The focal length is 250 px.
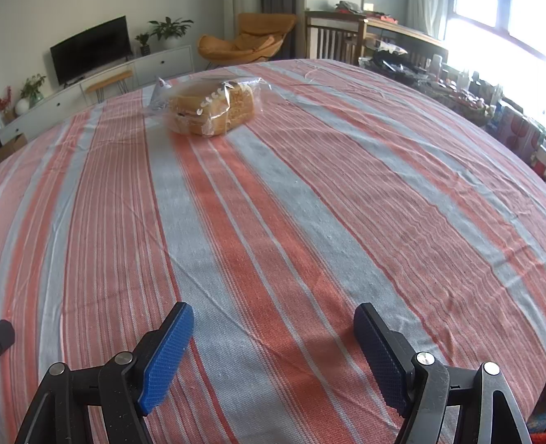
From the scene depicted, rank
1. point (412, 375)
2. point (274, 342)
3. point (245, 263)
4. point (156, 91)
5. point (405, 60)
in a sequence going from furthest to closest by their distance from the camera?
point (405, 60)
point (156, 91)
point (245, 263)
point (274, 342)
point (412, 375)

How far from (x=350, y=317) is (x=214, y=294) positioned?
0.232 ft

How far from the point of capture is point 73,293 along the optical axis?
0.12 metres

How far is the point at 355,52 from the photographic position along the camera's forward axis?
1518 millimetres

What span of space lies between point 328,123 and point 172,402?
0.941 feet

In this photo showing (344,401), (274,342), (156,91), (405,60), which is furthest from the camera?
(405,60)

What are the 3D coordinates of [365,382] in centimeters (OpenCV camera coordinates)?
(4.2, 7.2, 9.3)

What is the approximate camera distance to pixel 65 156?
0.844ft

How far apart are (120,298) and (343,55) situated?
2201 millimetres

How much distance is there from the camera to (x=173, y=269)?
0.14m

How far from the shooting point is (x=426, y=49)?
6.445 ft

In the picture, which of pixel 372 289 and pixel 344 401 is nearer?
pixel 344 401

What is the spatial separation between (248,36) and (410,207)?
241.6 centimetres

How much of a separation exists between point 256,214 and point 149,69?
2707 mm

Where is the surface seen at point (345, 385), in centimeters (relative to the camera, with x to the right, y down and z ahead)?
(3.3, 7.2, 9.2)

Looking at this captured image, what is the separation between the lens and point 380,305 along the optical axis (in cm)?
12.1

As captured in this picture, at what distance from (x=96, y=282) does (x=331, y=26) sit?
246.3 cm

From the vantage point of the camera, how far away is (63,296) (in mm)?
119

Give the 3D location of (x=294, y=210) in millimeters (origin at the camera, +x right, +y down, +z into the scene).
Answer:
(14, -8, 170)

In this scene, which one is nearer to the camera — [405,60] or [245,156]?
[245,156]

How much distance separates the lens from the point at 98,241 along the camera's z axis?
15.3cm

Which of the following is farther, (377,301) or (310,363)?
(377,301)

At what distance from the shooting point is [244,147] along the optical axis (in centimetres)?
22.9
